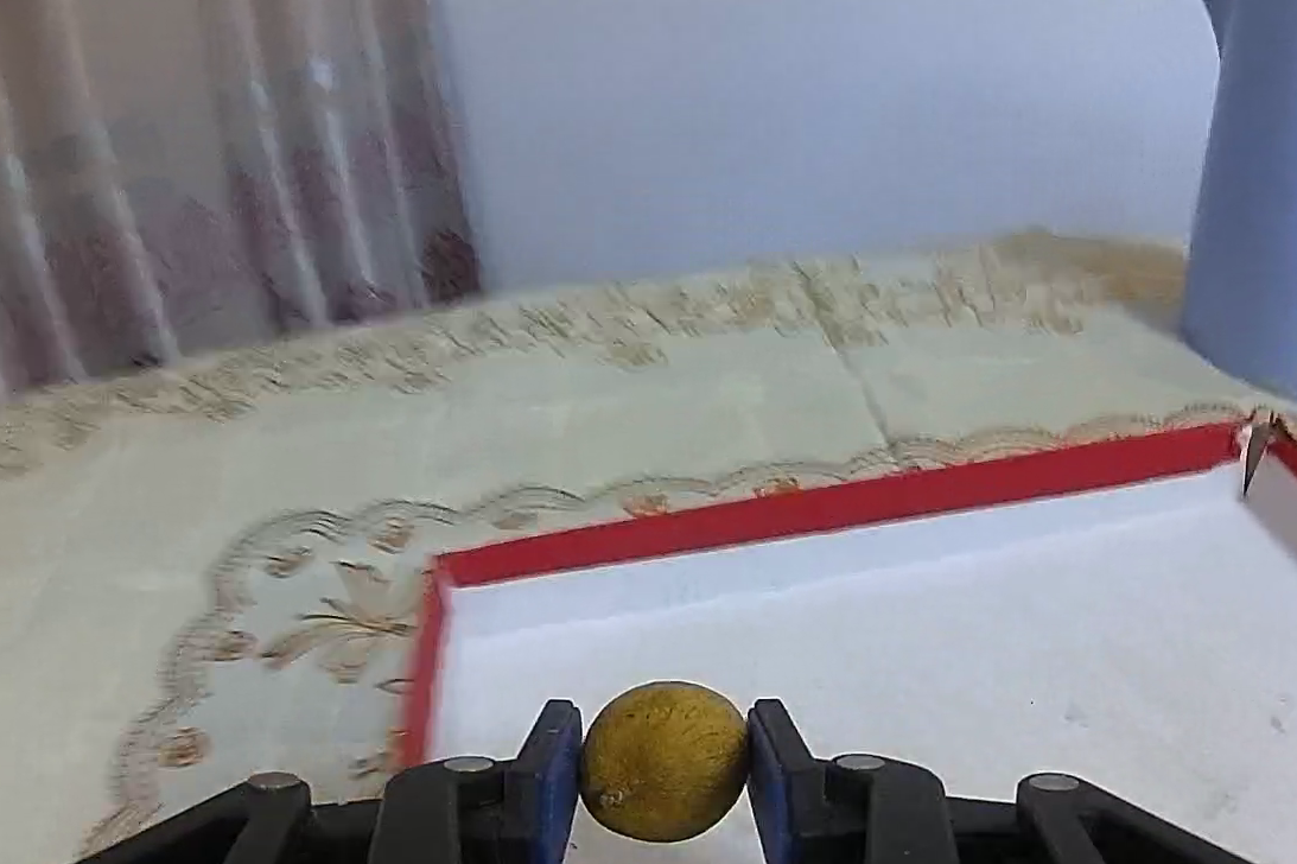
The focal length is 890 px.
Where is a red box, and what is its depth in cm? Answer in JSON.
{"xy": [837, 499], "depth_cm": 29.2}
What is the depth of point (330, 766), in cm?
25.6
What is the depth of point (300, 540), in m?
0.363
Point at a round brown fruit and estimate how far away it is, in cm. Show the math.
Pixel: (663, 760)
Edges: (663, 681), (663, 843)
Apparent span = 843 - 681 = 162 px
True span: about 2.6 cm
Depth = focal length * true span / apparent span = 890 * 2.6 / 162 = 14.3 cm
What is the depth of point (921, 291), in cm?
51.8
